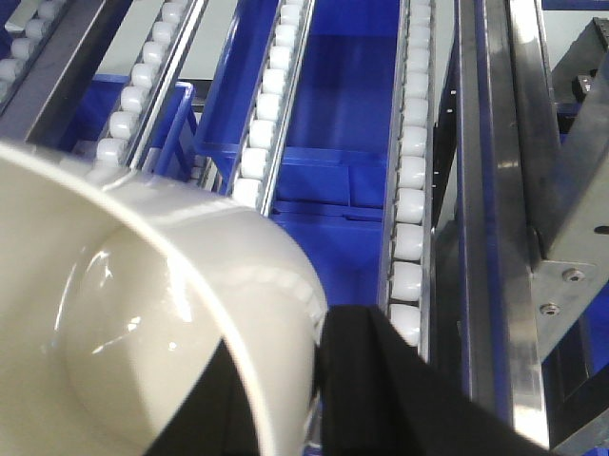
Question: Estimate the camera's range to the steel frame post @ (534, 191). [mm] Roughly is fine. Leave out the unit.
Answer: 367

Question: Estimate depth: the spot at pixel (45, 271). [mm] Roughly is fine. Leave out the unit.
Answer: 157

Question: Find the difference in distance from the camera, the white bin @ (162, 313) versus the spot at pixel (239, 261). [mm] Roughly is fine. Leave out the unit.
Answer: 79

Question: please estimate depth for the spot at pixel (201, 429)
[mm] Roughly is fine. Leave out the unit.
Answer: 73

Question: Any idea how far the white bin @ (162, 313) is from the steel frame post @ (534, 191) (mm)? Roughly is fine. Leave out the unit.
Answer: 306

